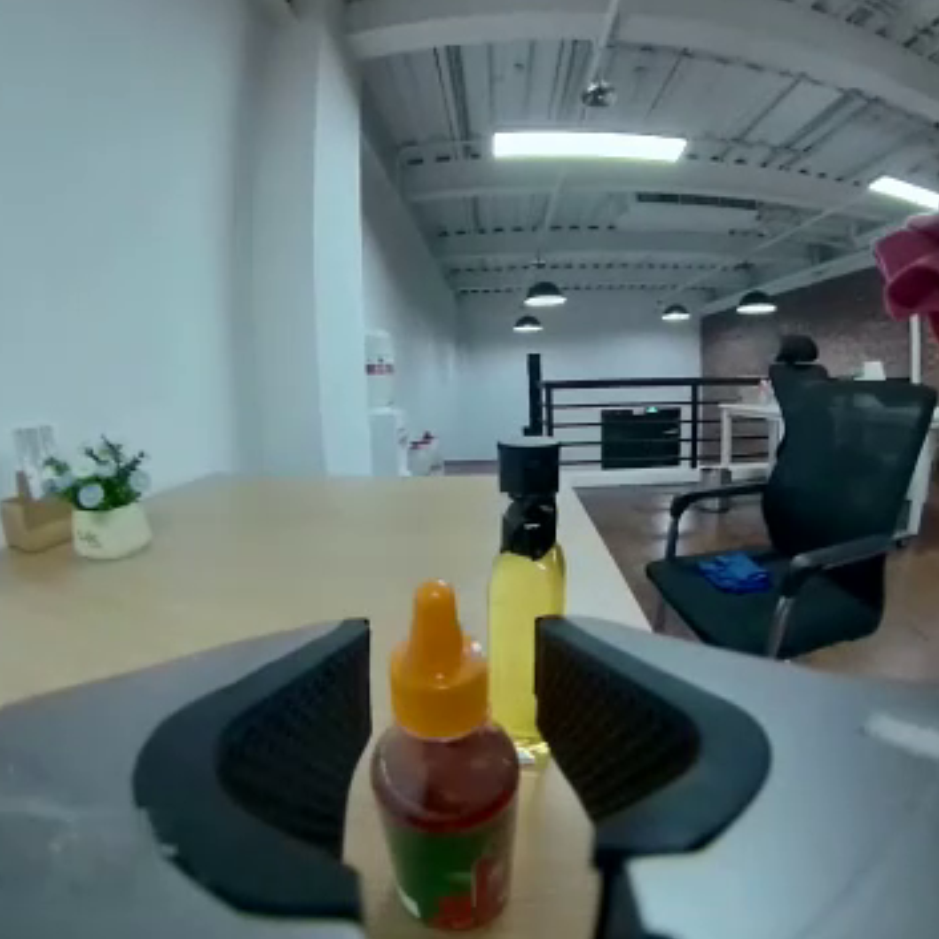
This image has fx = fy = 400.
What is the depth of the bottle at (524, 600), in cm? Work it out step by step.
True span ≈ 3.9 cm
Edges: (489, 599), (561, 603)
Span in pixels = √((561 − 489)² + (603 − 599)²) = 72 px
Depth = focal length × true span ÷ span in pixels = 400 × 3.9 ÷ 72 = 21.7 cm
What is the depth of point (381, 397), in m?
2.255
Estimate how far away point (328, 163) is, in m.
1.422
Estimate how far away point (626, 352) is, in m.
4.590
